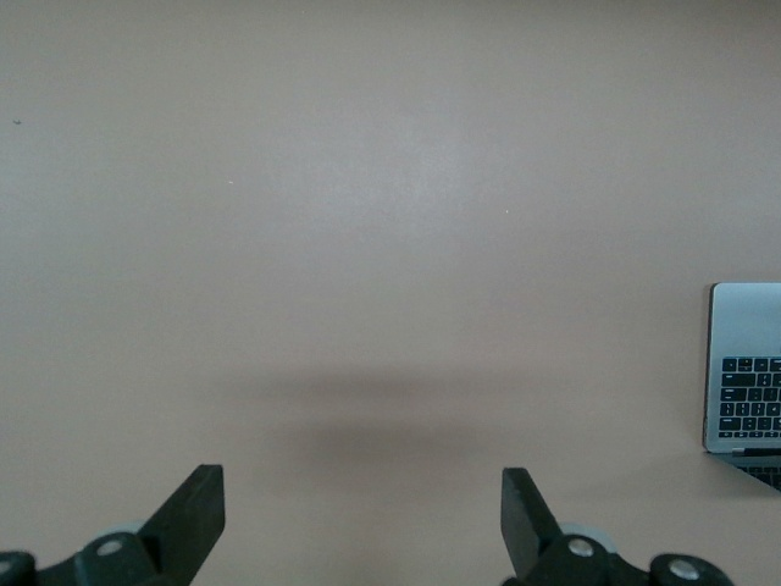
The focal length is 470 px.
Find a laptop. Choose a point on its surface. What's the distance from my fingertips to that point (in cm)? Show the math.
Where the fingertips would meet: pixel (364, 477), depth ~ 16.4 cm
Laptop: pixel (741, 427), depth ~ 57.5 cm
Ahead = object depth - fingertip depth = 57.5 - 16.4 = 41.1 cm
Right of the fingertips ~ 43.7 cm
Down from the fingertips ~ 9.7 cm
Distance = sqrt(ahead**2 + right**2 + down**2) = sqrt(41.1**2 + 43.7**2 + 9.7**2) = 60.8 cm
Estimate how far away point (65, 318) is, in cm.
56.7
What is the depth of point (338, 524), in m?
0.59
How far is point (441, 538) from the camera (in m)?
0.59
